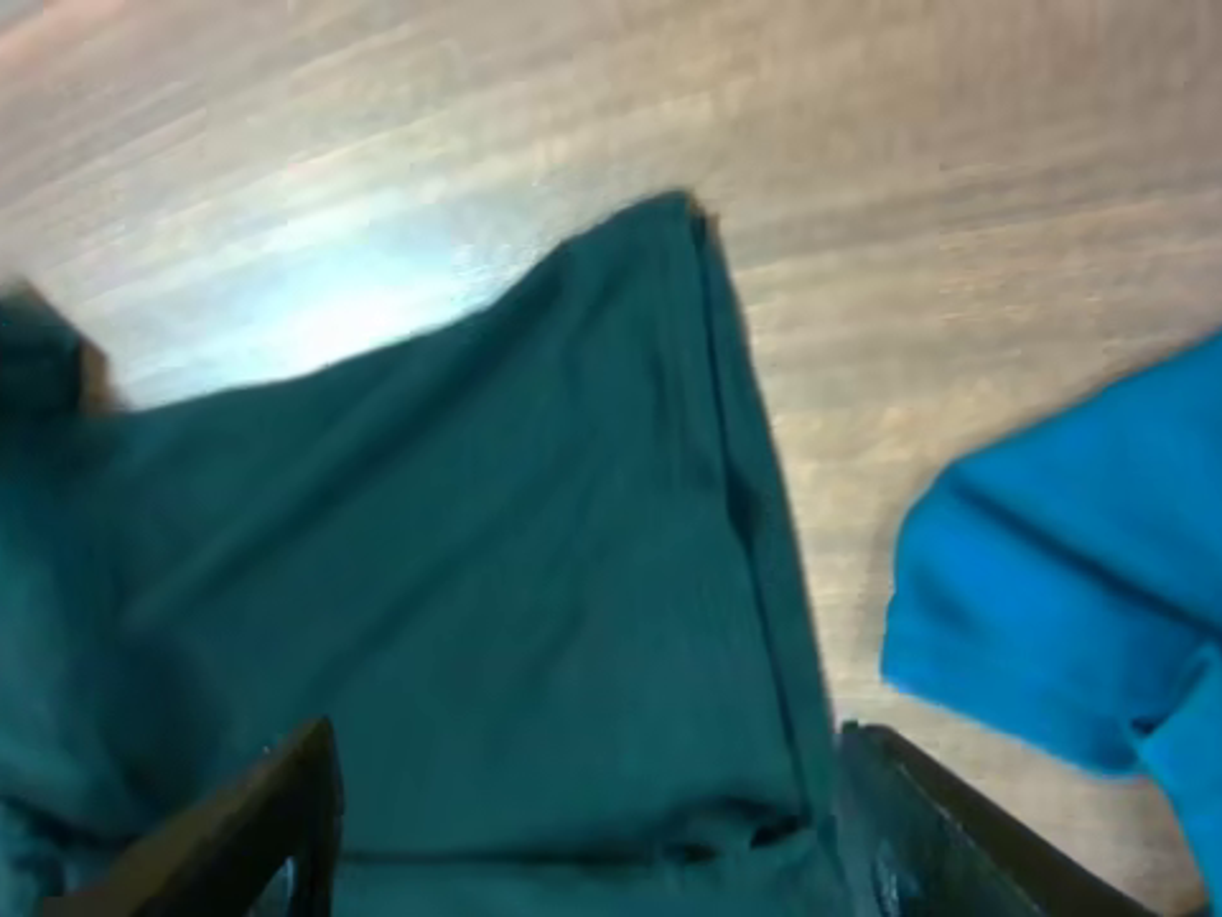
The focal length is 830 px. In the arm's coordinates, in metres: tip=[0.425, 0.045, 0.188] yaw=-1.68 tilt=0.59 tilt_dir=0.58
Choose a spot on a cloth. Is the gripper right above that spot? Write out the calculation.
Cloth: pixel (441, 546)
Going straight down, the gripper lands at: (839, 568)
Error right in the picture: about -0.161 m
Error up in the picture: about 0.000 m
Picture right, in the arm's axes = (cos(yaw), sin(yaw)) = (cos(-1.68), sin(-1.68)) = (-0.109, -0.994)
Picture up, in the arm's axes = (-sin(yaw), cos(yaw)) = (0.994, -0.109)
Move = error right * picture right + error up * picture up = -0.161 * (-0.109, -0.994) + 0.000 * (0.994, -0.109) = (0.018, 0.160) m
Target = tip + move = (0.425, 0.045) + (0.018, 0.160) = (0.443, 0.205) m
Length of the move = sqrt(0.018^2 + 0.160^2) = 0.161 m
Lined up (within 0.02 m)? 0.161 >= 0.02, so no
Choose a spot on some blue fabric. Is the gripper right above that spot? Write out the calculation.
Blue fabric: pixel (1141, 551)
Going straight down, the gripper lands at: (839, 568)
Error right in the picture: about 0.085 m
Error up in the picture: about 0.009 m
Picture right, in the arm's axes = (cos(yaw), sin(yaw)) = (cos(-1.68), sin(-1.68)) = (-0.109, -0.994)
Picture up, in the arm's axes = (-sin(yaw), cos(yaw)) = (0.994, -0.109)
Move = error right * picture right + error up * picture up = 0.085 * (-0.109, -0.994) + 0.009 * (0.994, -0.109) = (0.000, -0.085) m
Target = tip + move = (0.425, 0.045) + (0.000, -0.085) = (0.425, -0.040) m
Length of the move = sqrt(0.000^2 + (-0.085)^2) = 0.085 m
Lined up (within 0.02 m)? 0.085 >= 0.02, so no
